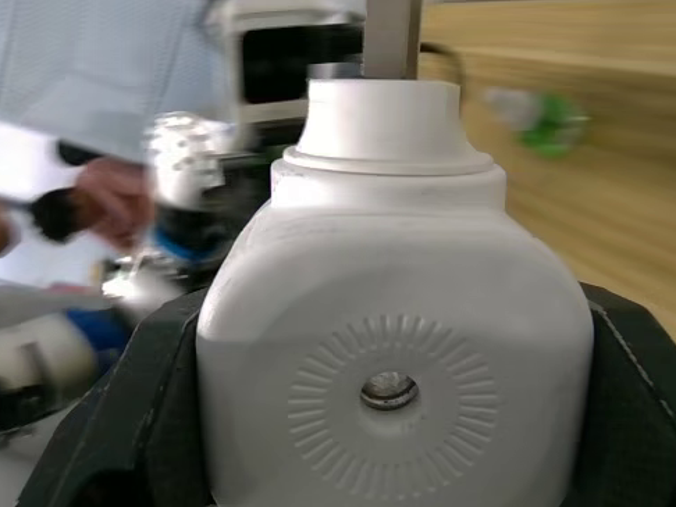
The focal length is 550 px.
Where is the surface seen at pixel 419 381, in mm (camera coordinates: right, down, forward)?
(11, 18, 76)

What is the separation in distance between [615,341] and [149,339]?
6.5 cm

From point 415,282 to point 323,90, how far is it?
0.101ft

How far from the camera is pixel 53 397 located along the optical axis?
0.34 meters

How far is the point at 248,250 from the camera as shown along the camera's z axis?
0.242 feet

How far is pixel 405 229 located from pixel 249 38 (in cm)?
21.1

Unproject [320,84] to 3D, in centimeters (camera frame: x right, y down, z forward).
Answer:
(-0.3, -2.5, 7.8)

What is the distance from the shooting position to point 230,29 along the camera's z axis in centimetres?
24.9

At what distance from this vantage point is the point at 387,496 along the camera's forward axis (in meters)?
0.08

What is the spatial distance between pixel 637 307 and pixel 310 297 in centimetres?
4.9

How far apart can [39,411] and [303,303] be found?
0.32m

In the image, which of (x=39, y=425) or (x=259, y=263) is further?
(x=39, y=425)

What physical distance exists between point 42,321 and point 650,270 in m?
0.40

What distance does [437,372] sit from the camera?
0.07 metres

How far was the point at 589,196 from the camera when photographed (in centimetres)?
37.3

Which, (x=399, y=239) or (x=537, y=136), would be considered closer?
(x=399, y=239)

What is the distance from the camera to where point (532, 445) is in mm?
78

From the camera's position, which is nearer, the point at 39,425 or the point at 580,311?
the point at 580,311

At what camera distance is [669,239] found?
1.044 ft

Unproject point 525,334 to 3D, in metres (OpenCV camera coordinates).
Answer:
(0.025, 0.011, 0.073)

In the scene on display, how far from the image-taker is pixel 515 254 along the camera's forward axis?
7.1 cm
